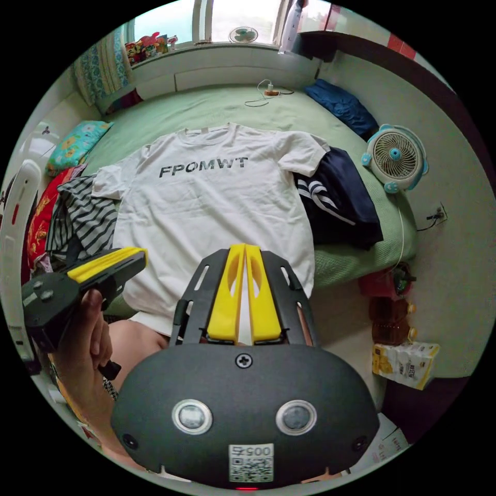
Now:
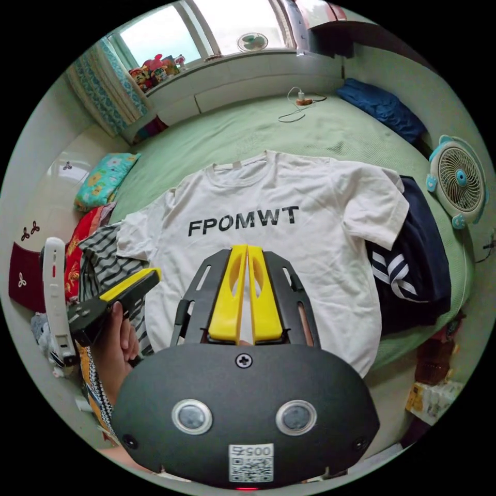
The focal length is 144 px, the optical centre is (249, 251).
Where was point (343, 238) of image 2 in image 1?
[279, 177]
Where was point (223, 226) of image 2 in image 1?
[189, 169]
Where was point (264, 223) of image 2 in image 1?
[221, 166]
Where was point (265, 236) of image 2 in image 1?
[221, 174]
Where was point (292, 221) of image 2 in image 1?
[242, 166]
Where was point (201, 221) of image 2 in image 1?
[171, 167]
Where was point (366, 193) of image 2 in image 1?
[296, 148]
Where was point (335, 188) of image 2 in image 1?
[275, 146]
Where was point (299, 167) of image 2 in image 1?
[252, 135]
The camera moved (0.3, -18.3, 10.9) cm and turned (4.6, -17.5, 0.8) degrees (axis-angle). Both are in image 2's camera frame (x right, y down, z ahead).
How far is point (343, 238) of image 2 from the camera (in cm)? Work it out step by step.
Match in image 1: (279, 177)
Lens distortion: too large to triangulate
Estimated depth ≈ 29.7 cm
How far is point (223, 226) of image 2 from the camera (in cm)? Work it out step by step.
Match in image 1: (189, 169)
Lens distortion: too large to triangulate
Estimated depth ≈ 40.5 cm
